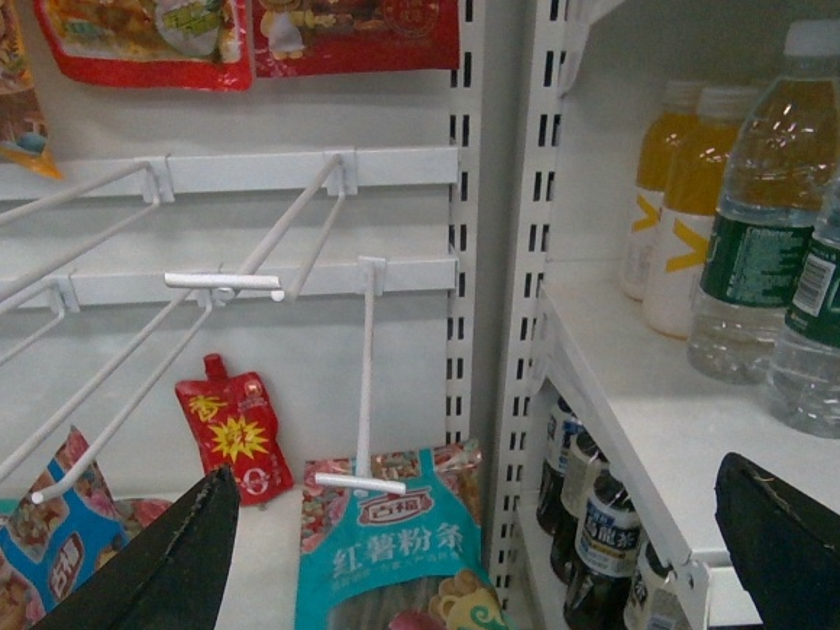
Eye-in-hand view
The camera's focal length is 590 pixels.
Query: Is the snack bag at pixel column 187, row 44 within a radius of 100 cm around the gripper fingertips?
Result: Yes
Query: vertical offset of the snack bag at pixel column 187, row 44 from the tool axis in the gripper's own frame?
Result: 5.6 cm up
